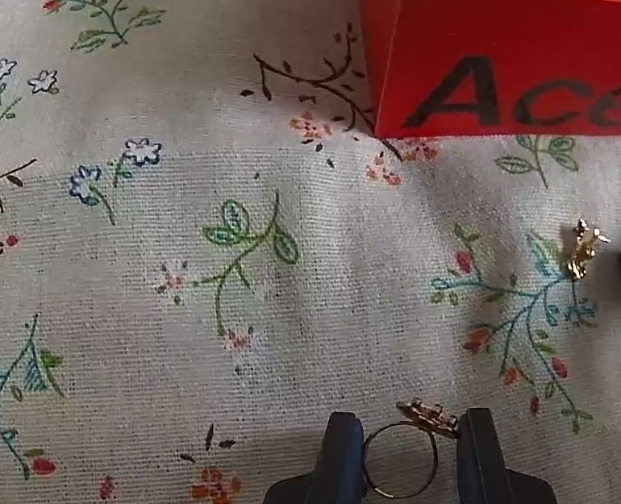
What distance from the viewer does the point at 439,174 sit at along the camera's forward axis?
15.0 cm

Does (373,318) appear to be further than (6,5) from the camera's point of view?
No

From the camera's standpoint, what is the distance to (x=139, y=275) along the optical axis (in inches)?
5.18

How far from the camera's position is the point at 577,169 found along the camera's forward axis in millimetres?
153

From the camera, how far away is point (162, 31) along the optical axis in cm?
15.8

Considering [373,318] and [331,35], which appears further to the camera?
[331,35]

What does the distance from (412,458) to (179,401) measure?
0.171 ft

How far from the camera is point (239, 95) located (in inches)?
5.92

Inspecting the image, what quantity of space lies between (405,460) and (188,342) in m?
0.05

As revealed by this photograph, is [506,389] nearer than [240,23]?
Yes

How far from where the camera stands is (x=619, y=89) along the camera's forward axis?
0.446 ft

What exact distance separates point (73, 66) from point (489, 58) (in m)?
0.11

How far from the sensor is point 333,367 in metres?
0.13

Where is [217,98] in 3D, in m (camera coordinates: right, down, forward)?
(-0.025, -0.040, 0.149)

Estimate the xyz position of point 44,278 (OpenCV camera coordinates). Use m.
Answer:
(-0.063, 0.006, 0.129)

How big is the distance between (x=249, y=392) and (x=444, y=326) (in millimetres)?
48

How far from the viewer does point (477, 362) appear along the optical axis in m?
0.13

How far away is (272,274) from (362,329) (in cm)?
2.4

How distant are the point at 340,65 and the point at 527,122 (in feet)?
0.18

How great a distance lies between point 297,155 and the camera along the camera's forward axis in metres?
0.14

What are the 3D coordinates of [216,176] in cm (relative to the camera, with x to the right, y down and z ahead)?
(-2.3, -1.8, 14.1)
